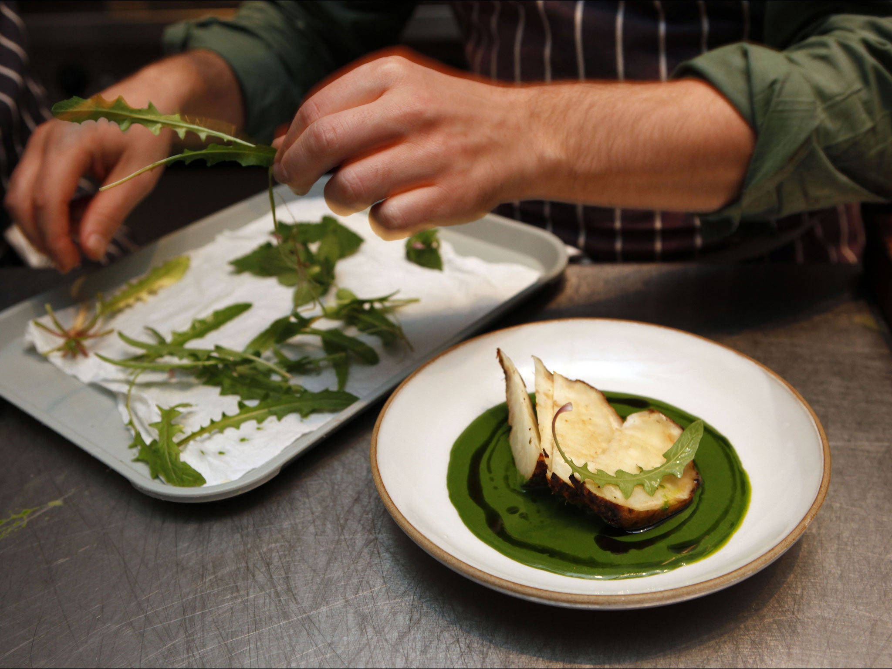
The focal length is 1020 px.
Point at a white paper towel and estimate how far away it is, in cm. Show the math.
Location: (271, 304)
Endpoints: (86, 383), (535, 272)
Size in the image = √((535 − 86)² + (383 − 272)²) = 463 px
Actual size ≈ 32.5 cm
Depth = focal length × actual size / size in the image = 1020 × 32.5 / 463 = 71.6 cm
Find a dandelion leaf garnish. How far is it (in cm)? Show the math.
Location: (142, 119)
Endpoints: (54, 104), (251, 143)
Size in the image = √((251 − 54)² + (143 − 104)²) = 201 px
Actual size ≈ 10.6 cm
Depth = focal length × actual size / size in the image = 1020 × 10.6 / 201 = 53.8 cm
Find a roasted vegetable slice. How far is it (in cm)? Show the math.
Location: (611, 453)
Endpoints: (536, 375), (675, 512)
Size in the image = √((675 − 536)² + (512 − 375)²) = 195 px
Actual size ≈ 10.0 cm
Depth = focal length × actual size / size in the image = 1020 × 10.0 / 195 = 52.3 cm
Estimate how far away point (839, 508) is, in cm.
53.3
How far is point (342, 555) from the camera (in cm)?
52.4
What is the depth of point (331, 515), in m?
0.549
